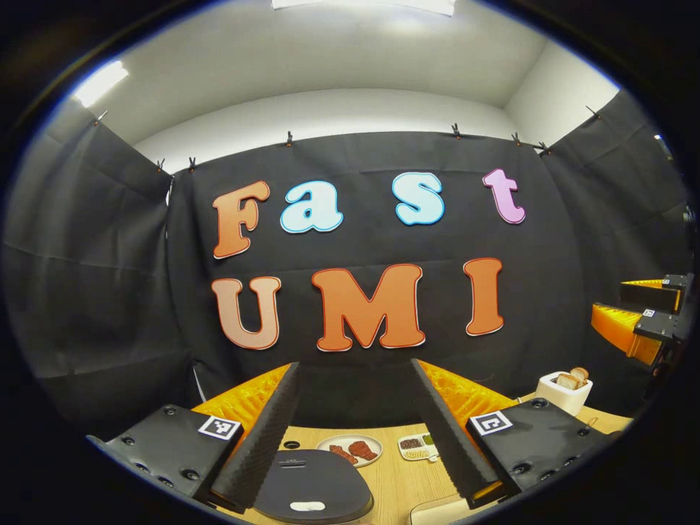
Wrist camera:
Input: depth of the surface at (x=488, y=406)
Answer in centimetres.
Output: Approx. 7.1 cm.
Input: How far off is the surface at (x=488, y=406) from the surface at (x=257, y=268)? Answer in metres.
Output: Approx. 0.836 m.
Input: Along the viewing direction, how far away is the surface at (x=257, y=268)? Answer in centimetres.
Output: Approx. 80.3 cm.
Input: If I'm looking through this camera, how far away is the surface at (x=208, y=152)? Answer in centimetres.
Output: Approx. 102.0 cm.
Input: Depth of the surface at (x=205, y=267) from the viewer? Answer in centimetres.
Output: Approx. 85.8 cm.
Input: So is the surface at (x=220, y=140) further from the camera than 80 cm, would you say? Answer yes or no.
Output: Yes.
